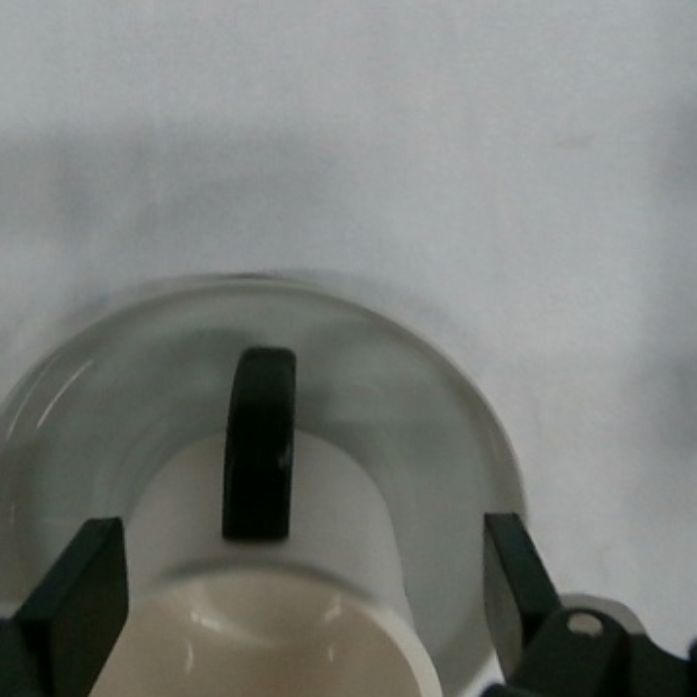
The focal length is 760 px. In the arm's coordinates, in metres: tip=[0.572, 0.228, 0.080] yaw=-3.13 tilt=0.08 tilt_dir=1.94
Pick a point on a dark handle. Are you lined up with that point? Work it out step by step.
Dark handle: pixel (259, 439)
Where the gripper would land: (310, 403)
Error right in the picture ≈ -0.011 m
Error up in the picture ≈ 0.013 m (measured parallel to the ground, though from here the point appears below the landing spot)
Picture right, in the arm's axes = (cos(yaw), sin(yaw)) = (cos(-3.13), sin(-3.13)) = (-1.000, -0.012)
Picture up, in the arm's axes = (-sin(yaw), cos(yaw)) = (0.012, -1.000)
Move = error right · picture right + error up · picture up = -0.011 · (-1.000, -0.012) + 0.013 · (0.012, -1.000) = (0.011, -0.013) m
Goal = tip + move = (0.572, 0.228) + (0.011, -0.013) = (0.583, 0.215) m
Length of the move = √(0.011² + (-0.013)²) = 0.017 m
Lined up (within 0.02 m)? 0.017 < 0.02, so yes
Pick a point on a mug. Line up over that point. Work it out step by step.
Mug: pixel (293, 623)
Where the gripper would land: (310, 403)
Error right in the picture ≈ -0.005 m
Error up in the picture ≈ -0.046 m
Picture right, in the arm's axes = (cos(yaw), sin(yaw)) = (cos(-3.13), sin(-3.13)) = (-1.000, -0.012)
Picture up, in the arm's axes = (-sin(yaw), cos(yaw)) = (0.012, -1.000)
Move = error right · picture right + error up · picture up = -0.005 · (-1.000, -0.012) + (-0.046) · (0.012, -1.000) = (0.004, 0.046) m
Goal = tip + move = (0.572, 0.228) + (0.004, 0.046) = (0.576, 0.274) m
Length of the move = √(0.004² + 0.046²) = 0.046 m
Lined up to begin with (within 0.02 m)? 0.046 ≥ 0.02, so no
